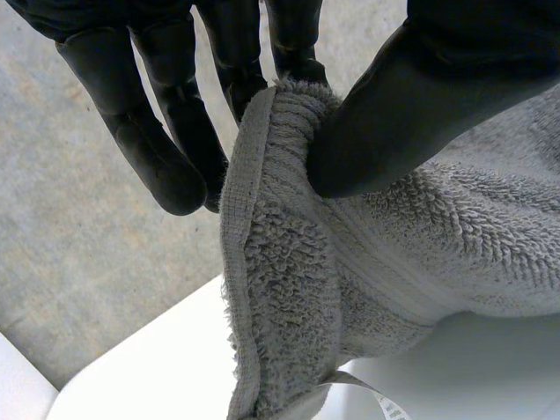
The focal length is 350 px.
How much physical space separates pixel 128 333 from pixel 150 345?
96mm

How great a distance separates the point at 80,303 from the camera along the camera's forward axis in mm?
609

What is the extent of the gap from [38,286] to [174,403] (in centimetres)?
34.8

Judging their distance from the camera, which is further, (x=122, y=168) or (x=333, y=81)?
(x=333, y=81)

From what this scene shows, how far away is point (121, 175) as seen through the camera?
1.988ft

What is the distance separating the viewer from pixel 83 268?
604 millimetres

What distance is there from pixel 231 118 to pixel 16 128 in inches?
13.73

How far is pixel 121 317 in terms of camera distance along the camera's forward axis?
2.076ft

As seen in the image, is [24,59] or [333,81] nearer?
[24,59]

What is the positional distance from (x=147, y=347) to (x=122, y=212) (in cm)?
23.6

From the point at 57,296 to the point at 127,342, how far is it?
0.476 feet

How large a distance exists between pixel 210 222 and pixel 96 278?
22.5cm

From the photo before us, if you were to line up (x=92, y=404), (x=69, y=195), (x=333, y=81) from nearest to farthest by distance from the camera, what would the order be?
(x=92, y=404) → (x=69, y=195) → (x=333, y=81)

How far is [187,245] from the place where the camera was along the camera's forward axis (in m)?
0.66

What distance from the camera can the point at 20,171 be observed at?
1.829ft

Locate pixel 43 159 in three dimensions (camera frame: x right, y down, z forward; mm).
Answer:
(-390, -83, 566)

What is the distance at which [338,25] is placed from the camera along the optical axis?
70.0 cm

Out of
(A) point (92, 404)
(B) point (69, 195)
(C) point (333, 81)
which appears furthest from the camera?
(C) point (333, 81)

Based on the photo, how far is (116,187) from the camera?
0.60 metres

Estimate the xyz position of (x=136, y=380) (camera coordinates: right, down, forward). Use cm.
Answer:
(-20.9, 24.9, 49.8)

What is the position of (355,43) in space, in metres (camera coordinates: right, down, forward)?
(0.156, -0.345, 0.716)

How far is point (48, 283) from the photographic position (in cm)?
58.9
